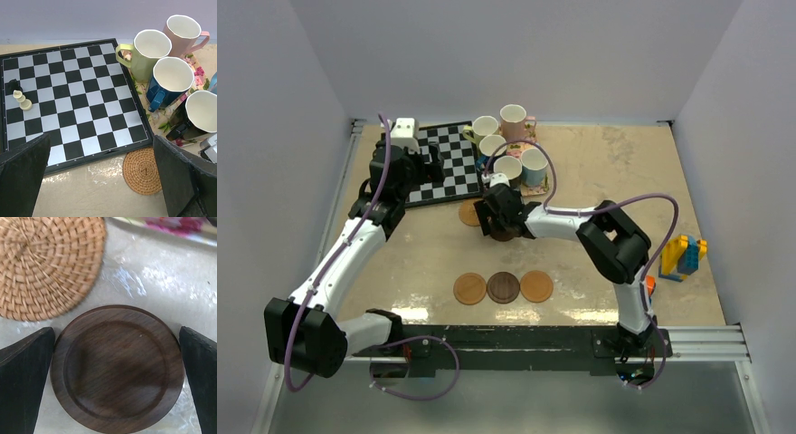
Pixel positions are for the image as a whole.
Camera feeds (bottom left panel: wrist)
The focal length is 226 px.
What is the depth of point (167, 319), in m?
0.151
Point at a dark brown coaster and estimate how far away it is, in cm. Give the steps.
Position in the image: (114, 393)
Edge pixels: (53, 354), (182, 385)
Span in the image = √((182 - 53)² + (385 - 354)²) = 133 px
True span ≈ 8.4 cm
Distance = focal length · true span / span in the image = 226 · 8.4 / 133 = 14.3 cm
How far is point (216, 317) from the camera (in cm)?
15.1
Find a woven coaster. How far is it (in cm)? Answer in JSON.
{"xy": [25, 239], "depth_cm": 13.9}
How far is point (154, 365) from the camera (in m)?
0.144
